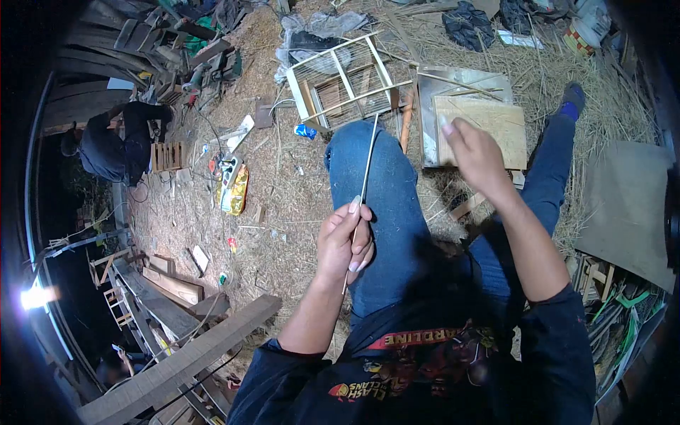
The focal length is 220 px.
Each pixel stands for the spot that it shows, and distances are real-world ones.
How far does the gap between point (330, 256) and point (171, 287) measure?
184.0cm

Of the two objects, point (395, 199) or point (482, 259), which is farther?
point (482, 259)

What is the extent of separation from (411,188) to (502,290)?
0.304 m

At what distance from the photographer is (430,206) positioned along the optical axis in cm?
74.8

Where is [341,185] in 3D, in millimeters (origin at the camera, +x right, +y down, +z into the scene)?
(-11, -50, 331)

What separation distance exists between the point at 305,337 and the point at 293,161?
746 mm

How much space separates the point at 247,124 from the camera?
942 mm

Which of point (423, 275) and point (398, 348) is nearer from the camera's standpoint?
point (398, 348)

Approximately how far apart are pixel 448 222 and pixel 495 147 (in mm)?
513

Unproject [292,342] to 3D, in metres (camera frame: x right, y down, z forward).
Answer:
(-0.102, 0.226, 0.345)

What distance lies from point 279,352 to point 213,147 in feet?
3.907

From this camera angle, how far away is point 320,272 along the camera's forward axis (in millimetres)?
303

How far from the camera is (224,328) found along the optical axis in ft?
2.341

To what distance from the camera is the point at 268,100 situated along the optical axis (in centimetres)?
85.8

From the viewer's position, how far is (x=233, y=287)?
114.6 cm

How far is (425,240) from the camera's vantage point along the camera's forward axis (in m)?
0.406

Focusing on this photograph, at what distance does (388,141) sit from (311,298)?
0.881 feet

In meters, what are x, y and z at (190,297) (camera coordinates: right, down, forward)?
(-1.189, 0.597, 1.247)

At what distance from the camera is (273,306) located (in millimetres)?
903

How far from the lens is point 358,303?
450mm
